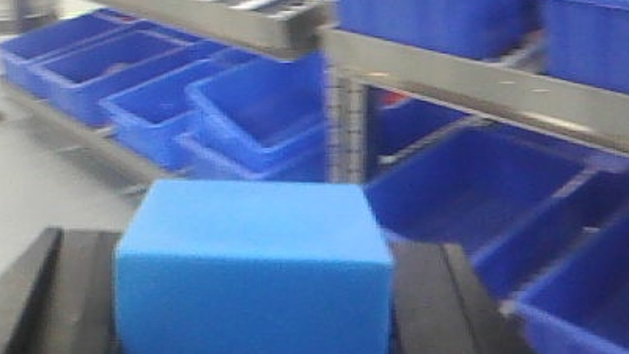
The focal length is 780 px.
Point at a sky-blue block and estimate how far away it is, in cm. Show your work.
Pixel: (253, 285)
Edges: (120, 337), (387, 345)
Span in the image = √((387 - 120)² + (345 - 337)²) = 267 px
True span ≈ 3.1 cm
Distance = focal length × true span / span in the image = 780 × 3.1 / 267 = 9.1 cm
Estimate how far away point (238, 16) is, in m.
1.65
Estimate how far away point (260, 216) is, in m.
0.10
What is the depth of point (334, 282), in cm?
8.9
